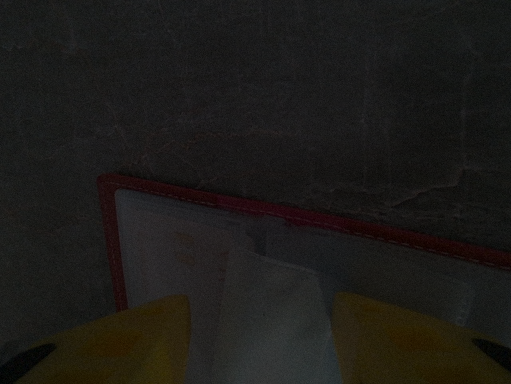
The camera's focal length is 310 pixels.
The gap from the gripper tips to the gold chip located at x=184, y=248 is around 0.039 m.
